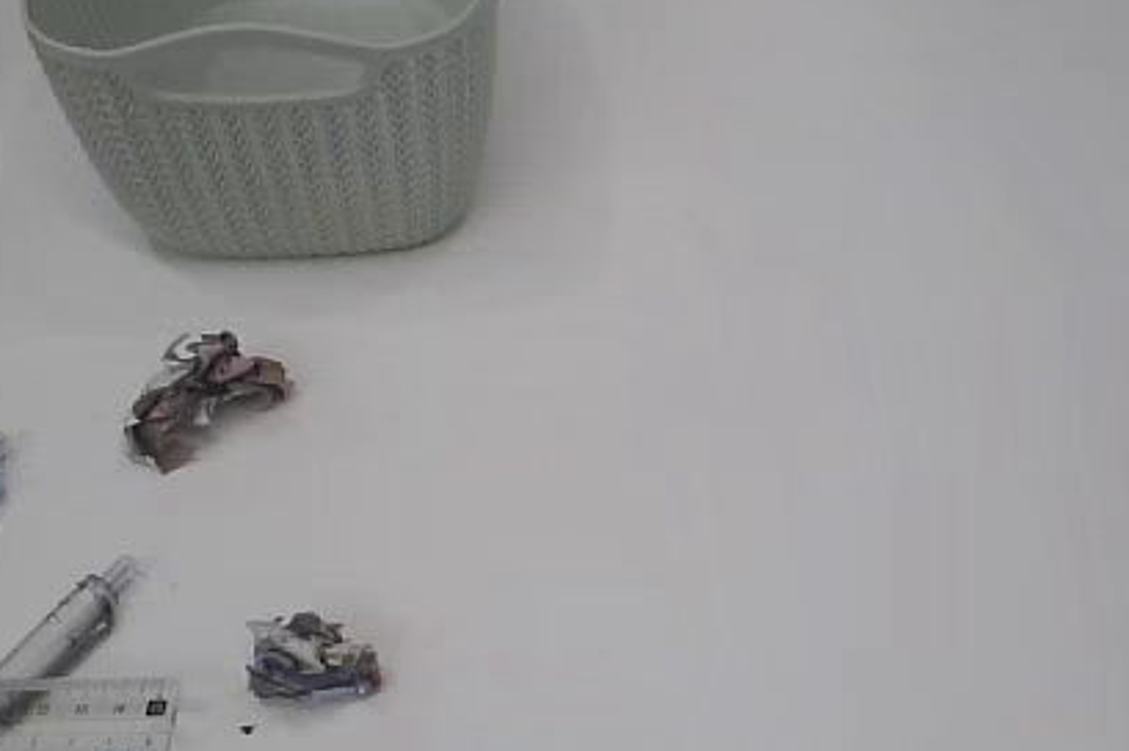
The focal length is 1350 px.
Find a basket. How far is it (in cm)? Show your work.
Pixel: (269, 95)
Endpoints: (59, 99), (489, 99)
Span in the image = 489 − 59 = 430 px
True span ≈ 13.8 cm
Distance = focal length × true span / span in the image = 1350 × 13.8 / 430 = 43.3 cm
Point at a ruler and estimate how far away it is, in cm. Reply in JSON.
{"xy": [78, 722], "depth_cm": 37.7}
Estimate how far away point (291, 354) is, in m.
0.47
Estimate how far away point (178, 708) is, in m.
0.39
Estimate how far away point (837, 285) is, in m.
0.51
